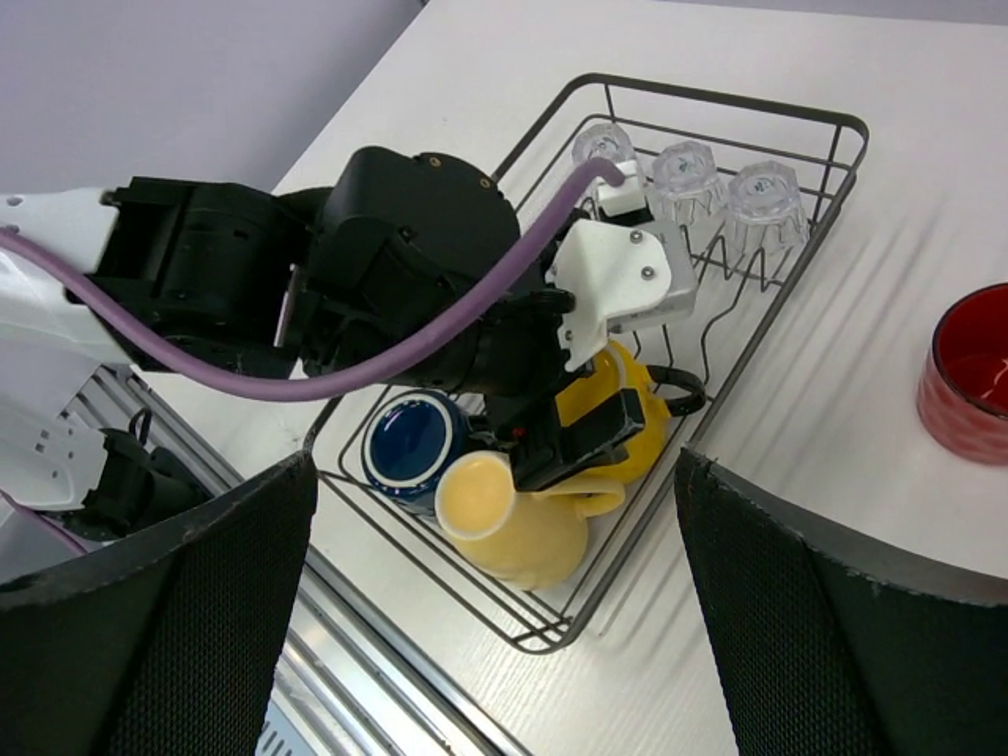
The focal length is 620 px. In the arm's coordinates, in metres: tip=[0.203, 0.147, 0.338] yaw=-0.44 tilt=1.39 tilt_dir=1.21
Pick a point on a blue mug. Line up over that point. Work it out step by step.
Blue mug: pixel (421, 432)
Where the gripper would land: (680, 627)
Offset right in the image ~ -0.147 m
Offset up in the image ~ 0.124 m
Image right, in the arm's axes = (cos(yaw), sin(yaw)) = (cos(-0.44), sin(-0.44)) = (0.905, -0.426)
Image up, in the arm's axes = (-sin(yaw), cos(yaw)) = (0.426, 0.905)
Move = offset right * image right + offset up * image up = -0.147 * (0.905, -0.426) + 0.124 * (0.426, 0.905) = (-0.080, 0.175) m
Target = tip + move = (0.203, 0.147) + (-0.080, 0.175) = (0.123, 0.322) m
Length of the move = sqrt((-0.080)**2 + 0.175**2) = 0.192 m
Lined up before moving (within 0.02 m)? 0.192 >= 0.02, so no
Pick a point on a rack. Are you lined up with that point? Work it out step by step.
Rack: pixel (741, 300)
Where the gripper would land: (680, 627)
Offset right in the image ~ 0.084 m
Offset up in the image ~ 0.244 m
Image right, in the arm's axes = (cos(yaw), sin(yaw)) = (cos(-0.44), sin(-0.44)) = (0.905, -0.426)
Image up, in the arm's axes = (-sin(yaw), cos(yaw)) = (0.426, 0.905)
Move = offset right * image right + offset up * image up = 0.084 * (0.905, -0.426) + 0.244 * (0.426, 0.905) = (0.180, 0.185) m
Target = tip + move = (0.203, 0.147) + (0.180, 0.185) = (0.383, 0.332) m
Length of the move = sqrt(0.180**2 + 0.185**2) = 0.258 m
Lined up (within 0.02 m)? 0.258 >= 0.02, so no
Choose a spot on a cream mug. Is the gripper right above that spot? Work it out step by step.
Cream mug: pixel (526, 539)
Where the gripper would land: (680, 627)
Offset right in the image ~ -0.072 m
Offset up in the image ~ 0.043 m
Image right, in the arm's axes = (cos(yaw), sin(yaw)) = (cos(-0.44), sin(-0.44)) = (0.905, -0.426)
Image up, in the arm's axes = (-sin(yaw), cos(yaw)) = (0.426, 0.905)
Move = offset right * image right + offset up * image up = -0.072 * (0.905, -0.426) + 0.043 * (0.426, 0.905) = (-0.047, 0.070) m
Target = tip + move = (0.203, 0.147) + (-0.047, 0.070) = (0.156, 0.217) m
Length of the move = sqrt((-0.047)**2 + 0.070**2) = 0.084 m
Lined up (within 0.02 m)? 0.084 >= 0.02, so no
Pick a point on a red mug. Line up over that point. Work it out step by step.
Red mug: pixel (964, 334)
Where the gripper would land: (680, 627)
Offset right in the image ~ 0.203 m
Offset up in the image ~ 0.152 m
Image right, in the arm's axes = (cos(yaw), sin(yaw)) = (cos(-0.44), sin(-0.44)) = (0.905, -0.426)
Image up, in the arm's axes = (-sin(yaw), cos(yaw)) = (0.426, 0.905)
Move = offset right * image right + offset up * image up = 0.203 * (0.905, -0.426) + 0.152 * (0.426, 0.905) = (0.248, 0.051) m
Target = tip + move = (0.203, 0.147) + (0.248, 0.051) = (0.451, 0.198) m
Length of the move = sqrt(0.248**2 + 0.051**2) = 0.253 m
Lined up before moving (within 0.02 m)? 0.253 >= 0.02, so no
